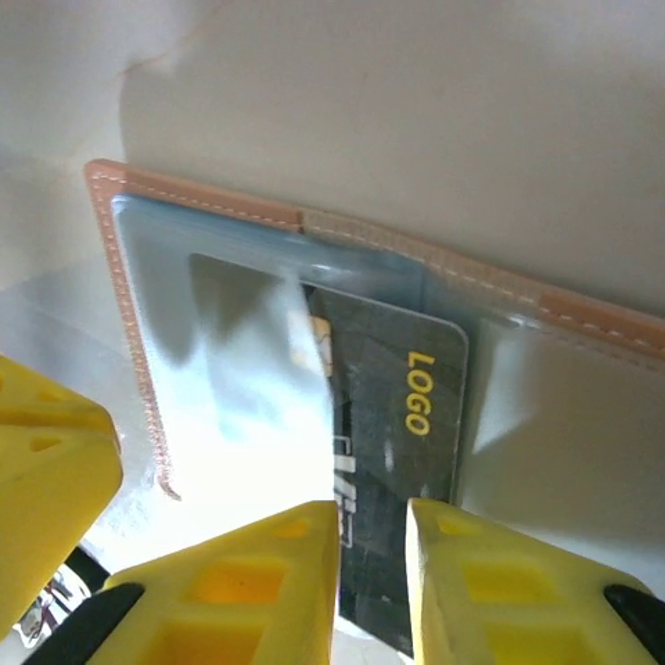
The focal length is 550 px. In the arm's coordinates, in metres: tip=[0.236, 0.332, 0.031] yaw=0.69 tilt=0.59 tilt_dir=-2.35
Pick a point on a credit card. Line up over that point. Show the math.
Credit card: at (394, 363)
Where the gripper would land: (406, 487)
Gap right in the image ~ -0.005 m
Gap up in the image ~ 0.025 m
Image right, in the arm's axes = (cos(yaw), sin(yaw)) = (cos(0.69), sin(0.69)) = (0.771, 0.637)
Image up, in the arm's axes = (-sin(yaw), cos(yaw)) = (-0.637, 0.771)
Move = gap right * image right + gap up * image up = -0.005 * (0.771, 0.637) + 0.025 * (-0.637, 0.771) = (-0.020, 0.016) m
Target = tip + move = (0.236, 0.332) + (-0.020, 0.016) = (0.216, 0.348) m
Distance to move = sqrt((-0.020)**2 + 0.016**2) = 0.026 m
Lined up before moving (within 0.02 m)? 0.026 >= 0.02, so no
